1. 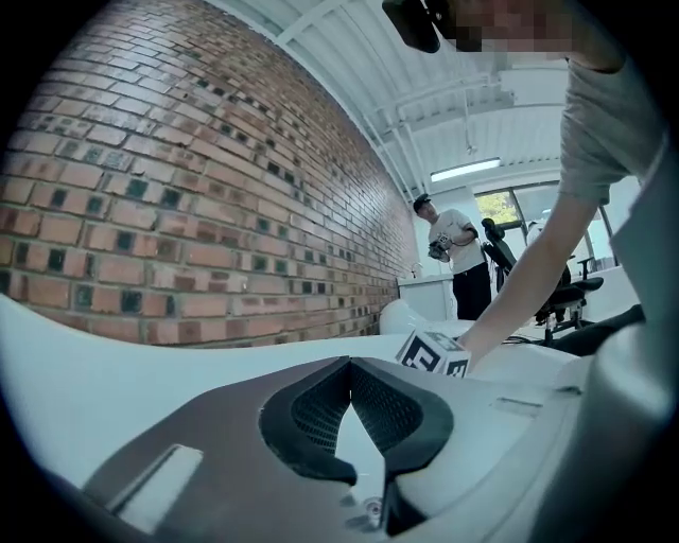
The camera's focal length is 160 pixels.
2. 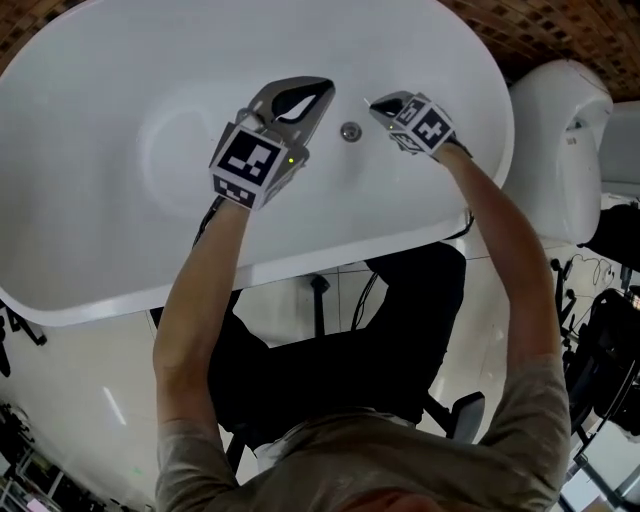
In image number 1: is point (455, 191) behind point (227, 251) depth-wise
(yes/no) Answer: Yes.
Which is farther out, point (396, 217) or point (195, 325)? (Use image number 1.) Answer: Point (396, 217).
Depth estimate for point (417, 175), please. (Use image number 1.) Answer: 88.4 in.
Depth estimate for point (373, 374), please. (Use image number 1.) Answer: 3.1 in.
